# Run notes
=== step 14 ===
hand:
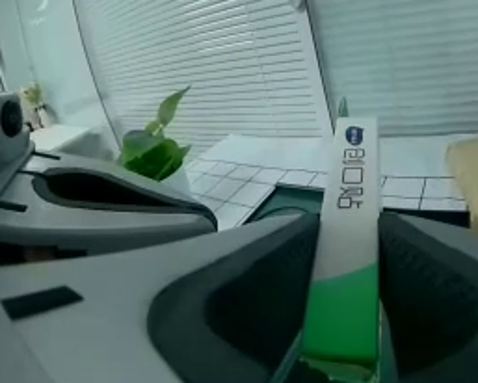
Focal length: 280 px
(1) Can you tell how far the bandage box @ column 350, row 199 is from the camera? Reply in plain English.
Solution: The camera is separated from the bandage box @ column 350, row 199 by 11.5 cm.
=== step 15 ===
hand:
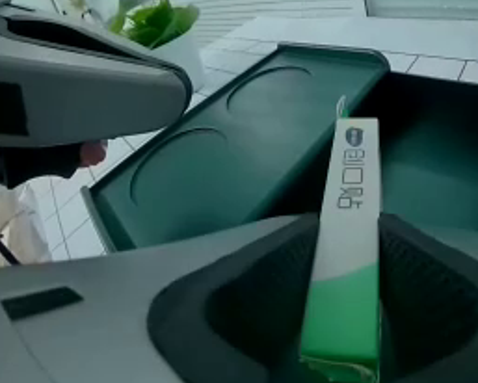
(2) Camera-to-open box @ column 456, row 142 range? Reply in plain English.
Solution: The open box @ column 456, row 142 is at a depth of 19.1 cm.
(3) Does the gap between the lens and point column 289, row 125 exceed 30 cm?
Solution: No
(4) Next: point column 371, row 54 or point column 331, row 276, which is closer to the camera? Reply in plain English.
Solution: Comparing point column 371, row 54 and point column 331, row 276, the smaller distance from the camera belongs to point column 331, row 276.
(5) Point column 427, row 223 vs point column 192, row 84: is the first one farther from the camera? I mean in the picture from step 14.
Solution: No
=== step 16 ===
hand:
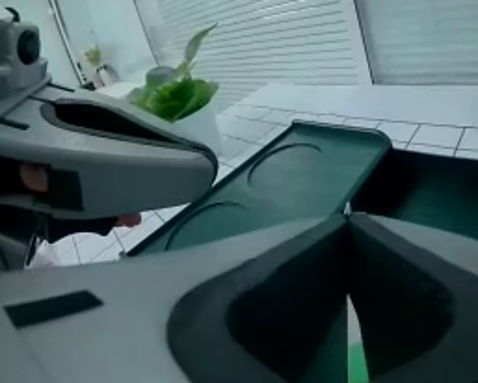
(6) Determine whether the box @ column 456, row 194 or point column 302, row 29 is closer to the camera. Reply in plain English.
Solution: In the comparison between the box @ column 456, row 194 and point column 302, row 29, the closer to the camera is the box @ column 456, row 194.
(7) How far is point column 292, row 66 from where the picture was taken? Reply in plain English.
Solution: Point column 292, row 66 appears at a camera distance of 68.8 cm.
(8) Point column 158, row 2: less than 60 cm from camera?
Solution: No
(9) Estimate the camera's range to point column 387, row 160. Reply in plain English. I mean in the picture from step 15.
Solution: From where the picture was taken, point column 387, row 160 is about 22.2 cm away.
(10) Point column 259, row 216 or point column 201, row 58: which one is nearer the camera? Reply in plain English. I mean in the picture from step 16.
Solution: Between point column 259, row 216 and point column 201, row 58, the one that comes first in depth is point column 259, row 216.
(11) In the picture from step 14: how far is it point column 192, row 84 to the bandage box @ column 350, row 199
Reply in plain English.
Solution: The actual distance between point column 192, row 84 and the bandage box @ column 350, row 199 is close to 84.1 cm.
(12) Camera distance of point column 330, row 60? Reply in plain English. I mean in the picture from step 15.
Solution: Along the camera's viewing axis, point column 330, row 60 is 23.7 cm out.
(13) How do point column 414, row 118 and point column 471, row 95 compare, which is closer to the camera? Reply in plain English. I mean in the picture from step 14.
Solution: Of the two, point column 414, row 118 and point column 471, row 95, the one nearest the camera is point column 471, row 95.
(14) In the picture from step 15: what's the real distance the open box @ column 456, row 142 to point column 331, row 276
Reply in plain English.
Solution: A string stretched from the open box @ column 456, row 142 to point column 331, row 276 would measure 18.5 cm.
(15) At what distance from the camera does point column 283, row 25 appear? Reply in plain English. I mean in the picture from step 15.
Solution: The camera is separated from point column 283, row 25 by 55.4 cm.
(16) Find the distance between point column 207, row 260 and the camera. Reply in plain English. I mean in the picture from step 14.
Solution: The camera sees point column 207, row 260 at a depth of 8.5 cm.
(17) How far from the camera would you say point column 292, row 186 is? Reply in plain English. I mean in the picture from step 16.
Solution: The camera sees point column 292, row 186 at a depth of 27.2 cm.
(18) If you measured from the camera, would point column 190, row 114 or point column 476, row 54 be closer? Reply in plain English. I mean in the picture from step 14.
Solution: Checking point column 190, row 114 against point column 476, row 54, the one with less depth is point column 476, row 54.
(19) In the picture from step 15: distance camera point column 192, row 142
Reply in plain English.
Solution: The distance from the camera to point column 192, row 142 is 24.0 cm.
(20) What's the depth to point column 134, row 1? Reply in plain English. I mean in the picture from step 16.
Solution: The camera depth at point column 134, row 1 is 117.3 cm.
